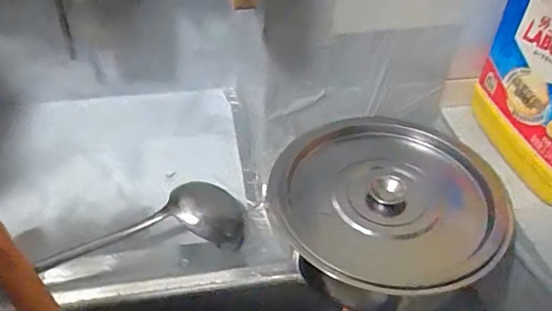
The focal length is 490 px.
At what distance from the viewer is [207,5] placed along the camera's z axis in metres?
0.622

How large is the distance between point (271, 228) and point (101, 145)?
263 millimetres

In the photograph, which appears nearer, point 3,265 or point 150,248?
point 3,265

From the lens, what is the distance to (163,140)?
0.651m

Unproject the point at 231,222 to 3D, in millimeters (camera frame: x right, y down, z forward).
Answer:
(-47, 71, 517)

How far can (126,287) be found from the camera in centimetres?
47.8

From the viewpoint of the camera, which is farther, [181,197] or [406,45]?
[181,197]

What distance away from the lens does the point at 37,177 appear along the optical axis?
0.601 meters

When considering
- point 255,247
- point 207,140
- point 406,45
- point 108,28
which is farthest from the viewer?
point 207,140

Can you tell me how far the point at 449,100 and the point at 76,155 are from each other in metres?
0.456

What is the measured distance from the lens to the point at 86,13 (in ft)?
1.913

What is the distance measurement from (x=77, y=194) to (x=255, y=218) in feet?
0.711

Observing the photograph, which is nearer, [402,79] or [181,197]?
[402,79]

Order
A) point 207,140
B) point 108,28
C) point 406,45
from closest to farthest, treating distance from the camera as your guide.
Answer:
point 406,45 → point 108,28 → point 207,140

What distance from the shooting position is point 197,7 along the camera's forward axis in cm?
63.5

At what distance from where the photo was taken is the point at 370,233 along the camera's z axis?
0.401 m

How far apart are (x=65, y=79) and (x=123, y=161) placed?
14.9cm

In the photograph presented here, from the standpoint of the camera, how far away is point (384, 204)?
1.386 feet

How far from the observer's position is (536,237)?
39.2cm

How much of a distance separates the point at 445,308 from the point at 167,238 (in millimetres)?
290

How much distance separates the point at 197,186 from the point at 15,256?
18.7 cm

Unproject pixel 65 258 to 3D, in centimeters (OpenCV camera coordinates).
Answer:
(-20.9, 10.3, 48.7)

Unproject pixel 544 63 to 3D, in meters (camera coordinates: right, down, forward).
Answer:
(0.210, -0.072, 0.383)
